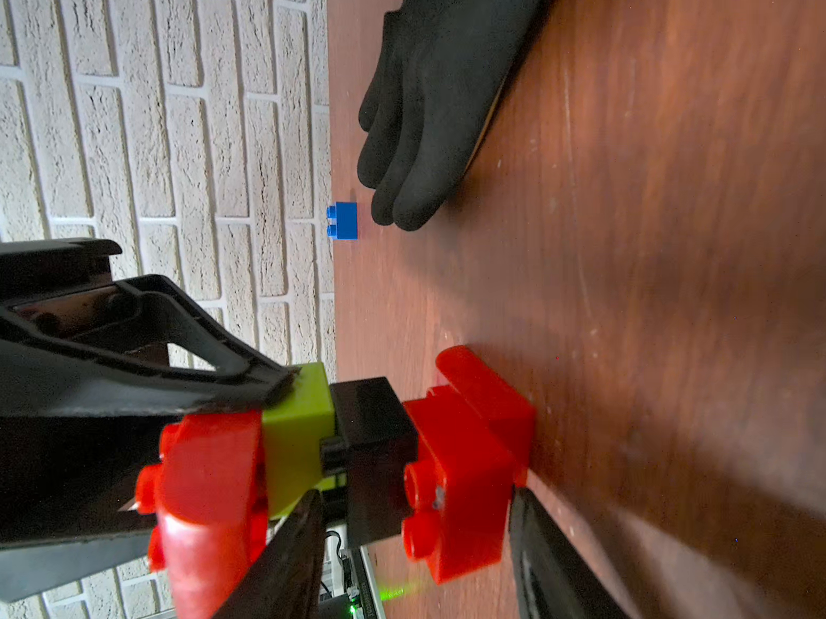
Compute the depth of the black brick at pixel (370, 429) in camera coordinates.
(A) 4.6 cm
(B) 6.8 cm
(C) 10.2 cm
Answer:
(C)
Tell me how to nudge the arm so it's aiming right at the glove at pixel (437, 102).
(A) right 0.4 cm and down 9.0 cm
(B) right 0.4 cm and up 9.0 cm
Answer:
(B)
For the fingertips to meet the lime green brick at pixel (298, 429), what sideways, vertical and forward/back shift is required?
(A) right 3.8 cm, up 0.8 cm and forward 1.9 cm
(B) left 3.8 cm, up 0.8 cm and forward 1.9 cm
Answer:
(B)
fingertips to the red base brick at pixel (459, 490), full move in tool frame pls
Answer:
right 0.9 cm, up 1.1 cm and back 0.3 cm
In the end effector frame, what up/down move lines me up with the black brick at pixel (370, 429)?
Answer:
up 1.3 cm
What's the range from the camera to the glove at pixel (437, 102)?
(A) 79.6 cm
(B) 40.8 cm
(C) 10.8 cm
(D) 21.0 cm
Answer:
(C)
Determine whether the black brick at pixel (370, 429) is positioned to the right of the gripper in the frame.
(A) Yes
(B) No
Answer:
(B)
